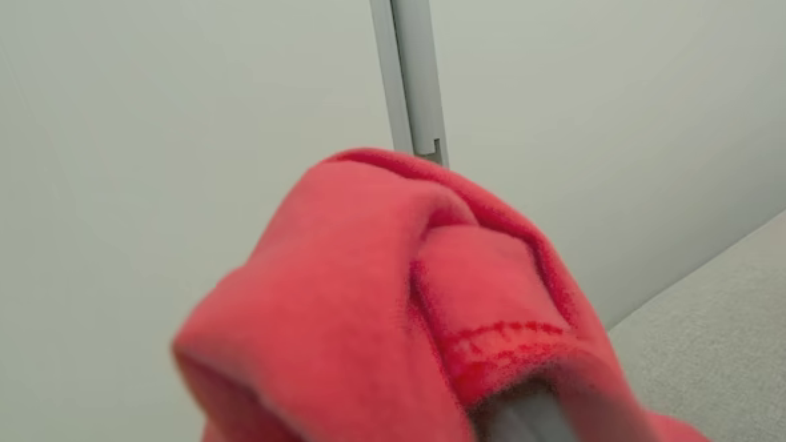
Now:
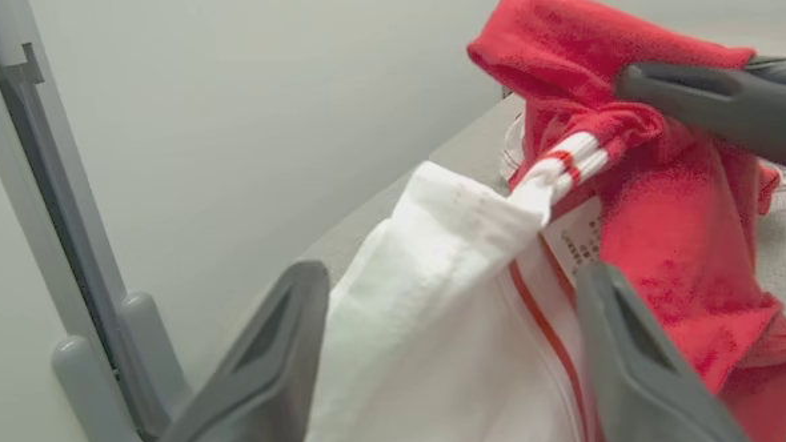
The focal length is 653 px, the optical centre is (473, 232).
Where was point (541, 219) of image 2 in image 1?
moved
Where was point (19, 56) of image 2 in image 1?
[431, 148]
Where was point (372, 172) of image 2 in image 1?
[663, 245]
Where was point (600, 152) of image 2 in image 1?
moved
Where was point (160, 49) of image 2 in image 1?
[519, 140]
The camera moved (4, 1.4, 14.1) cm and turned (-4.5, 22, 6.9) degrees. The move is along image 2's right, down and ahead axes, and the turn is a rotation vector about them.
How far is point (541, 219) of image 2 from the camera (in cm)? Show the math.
Match in image 1: it moved, so can't triangulate
Depth ≈ 12.8 cm
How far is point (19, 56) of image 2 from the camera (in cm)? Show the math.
Match in image 1: (431, 148)
Lens distortion: too large to triangulate
Depth ≈ 54.0 cm
